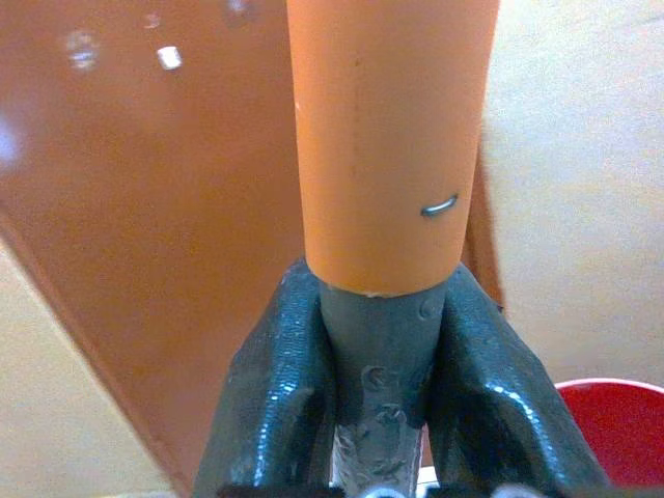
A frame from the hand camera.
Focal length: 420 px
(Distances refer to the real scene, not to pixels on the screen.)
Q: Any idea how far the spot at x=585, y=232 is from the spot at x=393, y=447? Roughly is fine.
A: Around 748 mm, point to point.
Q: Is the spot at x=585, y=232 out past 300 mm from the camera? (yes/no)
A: Yes
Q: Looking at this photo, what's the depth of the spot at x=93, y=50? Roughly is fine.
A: Somewhere near 627 mm.
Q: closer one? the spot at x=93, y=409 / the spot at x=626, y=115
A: Looks like the spot at x=626, y=115.
